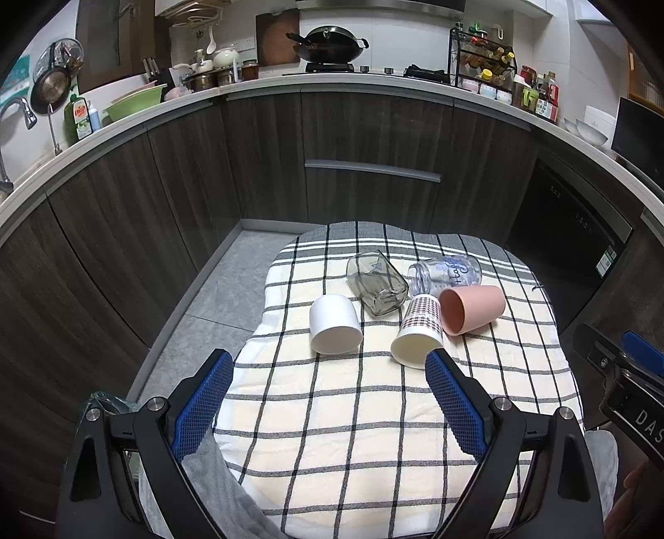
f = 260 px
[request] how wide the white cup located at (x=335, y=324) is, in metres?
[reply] 0.064
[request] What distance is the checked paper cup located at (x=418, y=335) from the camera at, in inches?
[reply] 11.7
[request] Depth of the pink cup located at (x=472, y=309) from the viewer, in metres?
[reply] 0.328
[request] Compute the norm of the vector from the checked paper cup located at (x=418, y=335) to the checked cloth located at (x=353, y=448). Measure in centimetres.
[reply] 16.2
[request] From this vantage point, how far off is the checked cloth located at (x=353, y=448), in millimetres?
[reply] 259
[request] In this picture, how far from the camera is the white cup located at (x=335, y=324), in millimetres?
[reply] 309
